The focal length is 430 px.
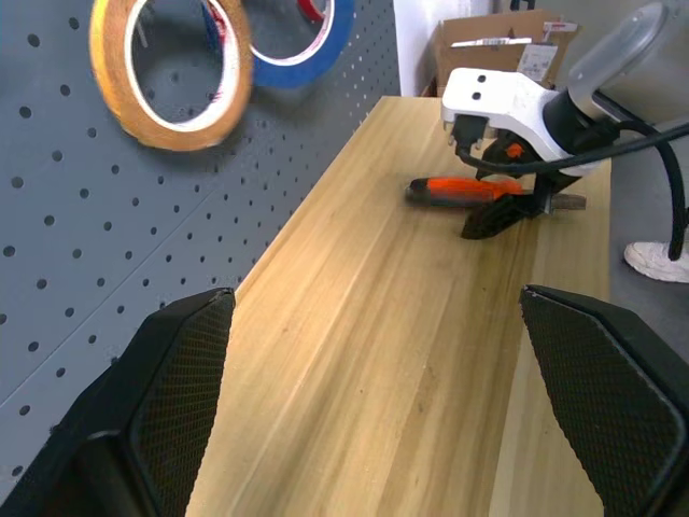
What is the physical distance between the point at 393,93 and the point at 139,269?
480 mm

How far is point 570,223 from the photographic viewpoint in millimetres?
379

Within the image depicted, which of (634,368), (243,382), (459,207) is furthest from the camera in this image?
(459,207)

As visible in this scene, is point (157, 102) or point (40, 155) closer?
point (40, 155)

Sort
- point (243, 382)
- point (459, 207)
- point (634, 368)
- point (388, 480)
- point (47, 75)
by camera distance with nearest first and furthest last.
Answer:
1. point (634, 368)
2. point (47, 75)
3. point (388, 480)
4. point (243, 382)
5. point (459, 207)

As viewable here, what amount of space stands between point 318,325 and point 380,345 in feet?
0.171

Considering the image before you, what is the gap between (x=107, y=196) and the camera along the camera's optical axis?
24.5 cm

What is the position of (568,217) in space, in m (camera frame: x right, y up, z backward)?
(0.204, 0.040, -0.386)

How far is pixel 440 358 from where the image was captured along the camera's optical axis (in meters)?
0.305

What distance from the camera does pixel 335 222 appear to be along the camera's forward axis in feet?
1.390

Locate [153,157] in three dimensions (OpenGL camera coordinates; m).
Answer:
(-0.121, 0.065, -0.266)

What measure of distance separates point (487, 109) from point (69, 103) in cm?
25.2

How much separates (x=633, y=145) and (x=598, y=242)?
5.32 inches

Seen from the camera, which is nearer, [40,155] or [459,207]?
[40,155]

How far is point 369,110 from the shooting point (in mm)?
565

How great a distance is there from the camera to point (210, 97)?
0.977 feet

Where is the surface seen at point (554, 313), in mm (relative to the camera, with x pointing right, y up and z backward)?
(44, -11, -89)

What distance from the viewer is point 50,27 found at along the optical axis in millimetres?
201

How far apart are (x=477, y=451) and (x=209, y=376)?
0.225 metres

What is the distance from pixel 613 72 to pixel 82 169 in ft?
0.989

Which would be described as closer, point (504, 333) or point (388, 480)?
point (388, 480)

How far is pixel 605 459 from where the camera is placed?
0.072 metres

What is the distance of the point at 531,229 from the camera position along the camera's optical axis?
0.381 m
